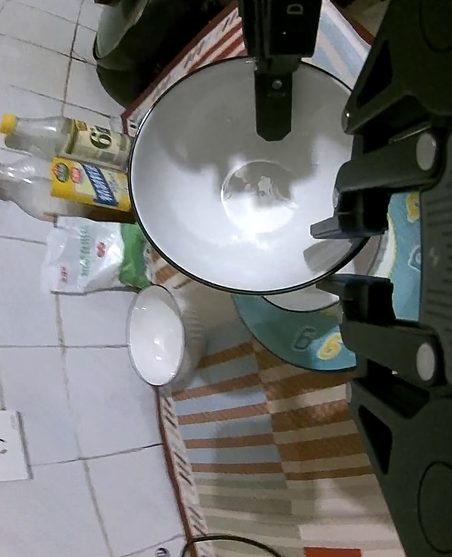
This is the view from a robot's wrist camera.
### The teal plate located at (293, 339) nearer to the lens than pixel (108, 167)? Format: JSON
{"value": true}

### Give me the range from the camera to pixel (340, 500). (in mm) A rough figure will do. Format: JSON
{"value_mm": 285}

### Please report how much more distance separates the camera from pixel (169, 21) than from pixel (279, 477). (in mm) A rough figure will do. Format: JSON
{"value_mm": 164}

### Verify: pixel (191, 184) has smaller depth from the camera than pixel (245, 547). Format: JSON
{"value": true}

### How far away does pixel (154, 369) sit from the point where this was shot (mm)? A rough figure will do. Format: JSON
{"value_mm": 421}

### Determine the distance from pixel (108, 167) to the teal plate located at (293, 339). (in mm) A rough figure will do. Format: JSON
{"value_mm": 429}

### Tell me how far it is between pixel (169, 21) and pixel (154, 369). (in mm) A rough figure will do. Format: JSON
{"value_mm": 559}

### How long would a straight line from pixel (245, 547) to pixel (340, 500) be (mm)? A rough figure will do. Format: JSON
{"value_mm": 166}

